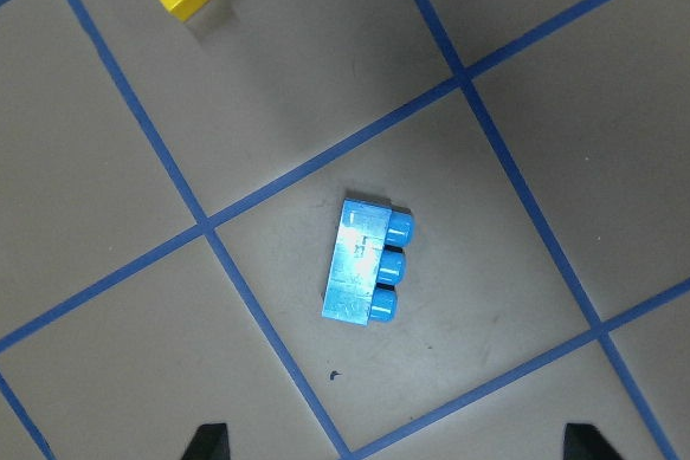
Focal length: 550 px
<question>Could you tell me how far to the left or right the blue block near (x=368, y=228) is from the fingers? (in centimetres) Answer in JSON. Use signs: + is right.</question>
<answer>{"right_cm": -0.6}</answer>
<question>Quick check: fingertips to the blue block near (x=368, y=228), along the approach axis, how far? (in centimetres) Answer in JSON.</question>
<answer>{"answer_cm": 26.5}</answer>
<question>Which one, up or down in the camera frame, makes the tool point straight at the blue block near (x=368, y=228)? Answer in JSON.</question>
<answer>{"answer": "up"}</answer>
